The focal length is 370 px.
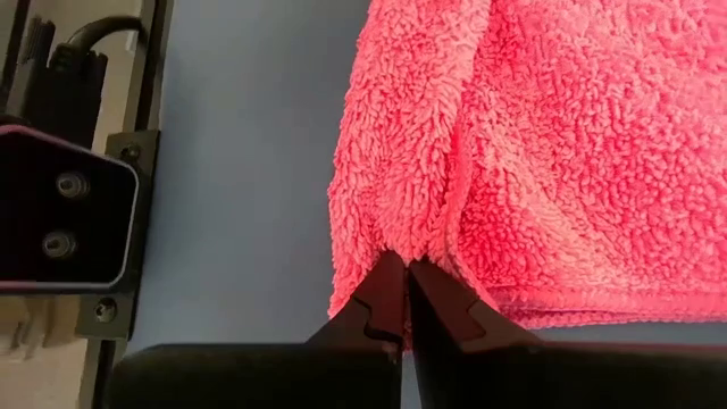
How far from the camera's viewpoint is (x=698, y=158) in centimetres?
10.3

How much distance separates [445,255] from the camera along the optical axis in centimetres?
9.3

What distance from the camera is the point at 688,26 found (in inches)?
4.48

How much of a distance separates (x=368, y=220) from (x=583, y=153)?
68mm

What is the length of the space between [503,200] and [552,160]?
23mm

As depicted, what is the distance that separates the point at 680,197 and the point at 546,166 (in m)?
0.036

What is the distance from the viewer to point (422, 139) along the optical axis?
4.05 inches

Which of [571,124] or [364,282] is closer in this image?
[364,282]

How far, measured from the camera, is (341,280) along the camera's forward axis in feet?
0.342

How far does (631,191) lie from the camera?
10.6 cm

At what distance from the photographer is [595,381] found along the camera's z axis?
0.034 metres

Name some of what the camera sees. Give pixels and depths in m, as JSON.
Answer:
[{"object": "towel", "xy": [400, 241], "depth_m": 0.097}]

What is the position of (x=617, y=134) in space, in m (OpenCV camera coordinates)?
(0.075, -0.021, 0.108)

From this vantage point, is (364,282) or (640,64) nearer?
(364,282)

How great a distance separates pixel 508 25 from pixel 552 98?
0.029m

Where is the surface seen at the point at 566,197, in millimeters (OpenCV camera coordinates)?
(60, -3, 110)

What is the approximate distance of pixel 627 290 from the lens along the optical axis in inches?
4.00
